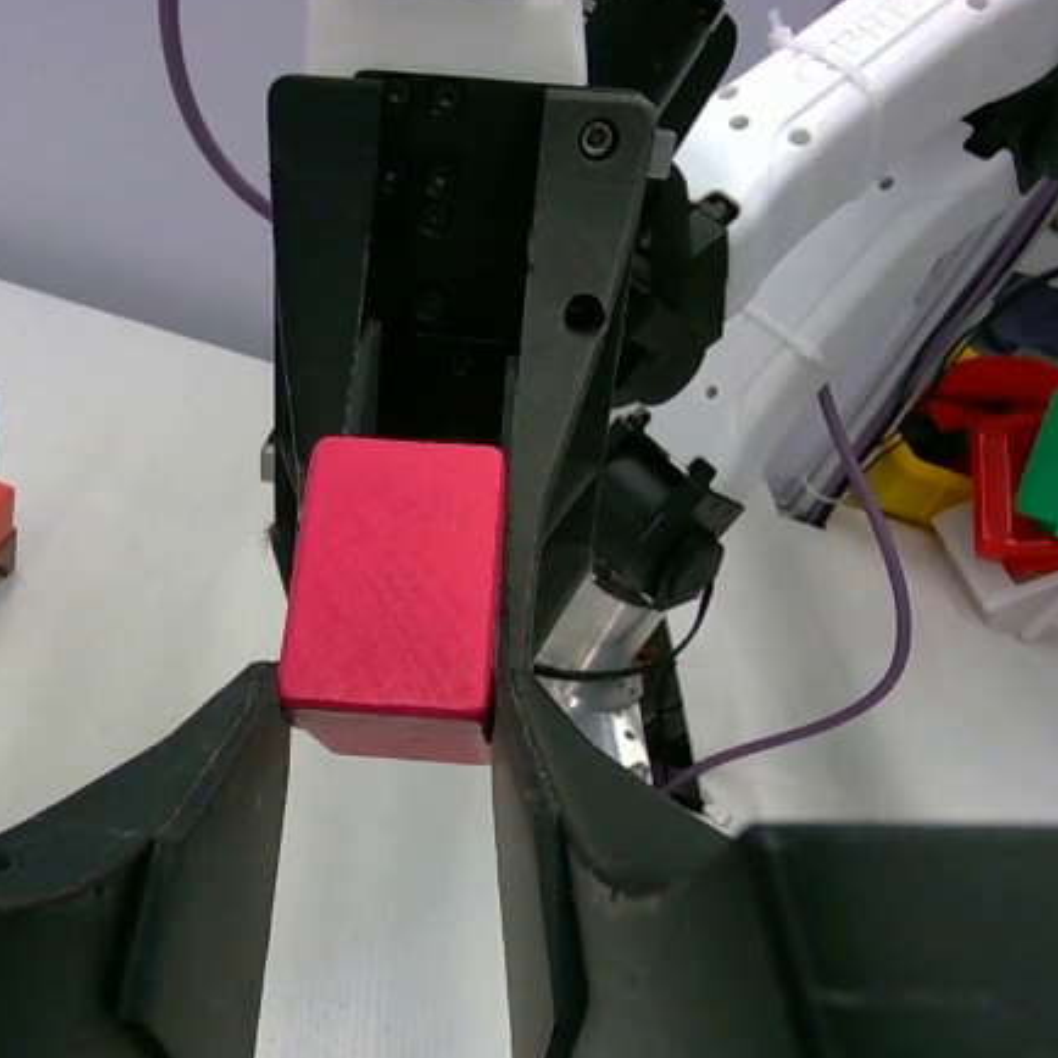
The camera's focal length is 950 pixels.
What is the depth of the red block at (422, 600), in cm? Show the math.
True size ≈ 3.1 cm
Edges: (290, 592), (497, 606)
Size in pixels = √((497 - 290)² + (606 - 592)²) = 207 px
Depth = focal length · true size / size in pixels = 950 · 3.1 / 207 = 14.2 cm
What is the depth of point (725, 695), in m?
0.64
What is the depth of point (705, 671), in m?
0.65
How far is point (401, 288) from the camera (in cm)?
21.6
